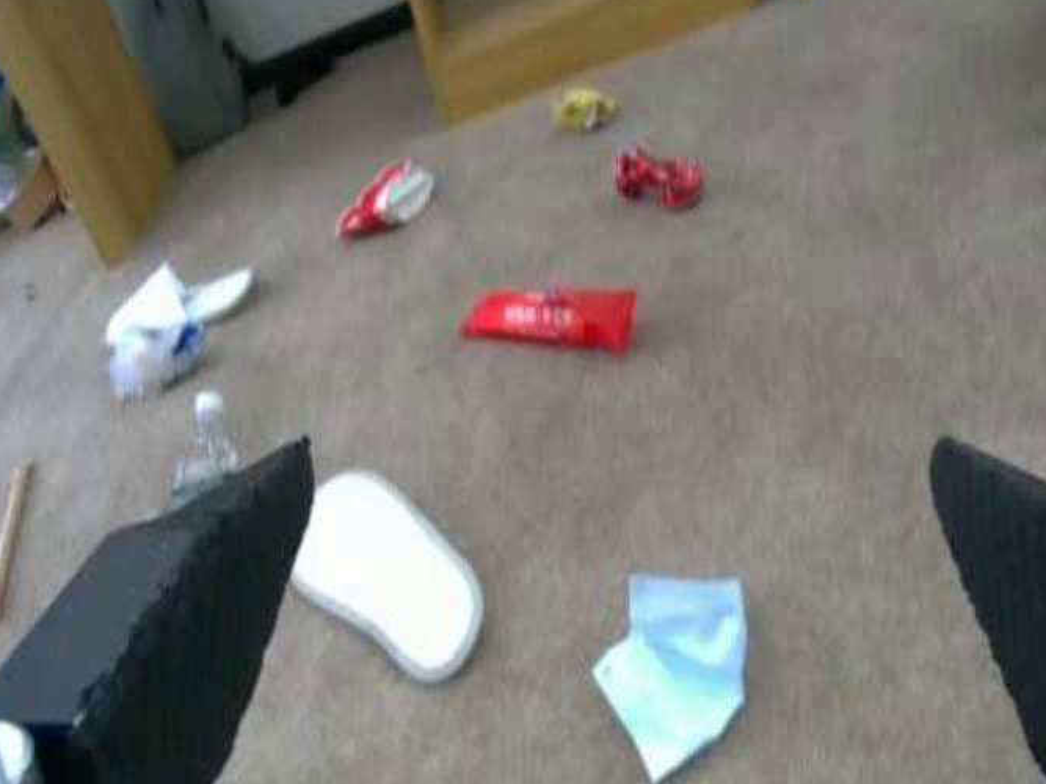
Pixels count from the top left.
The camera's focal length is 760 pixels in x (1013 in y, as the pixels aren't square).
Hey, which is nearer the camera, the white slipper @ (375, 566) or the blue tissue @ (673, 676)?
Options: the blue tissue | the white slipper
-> the blue tissue
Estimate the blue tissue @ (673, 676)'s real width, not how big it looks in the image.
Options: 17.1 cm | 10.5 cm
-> 10.5 cm
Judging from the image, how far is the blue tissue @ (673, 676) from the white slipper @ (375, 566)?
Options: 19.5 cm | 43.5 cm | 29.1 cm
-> 29.1 cm
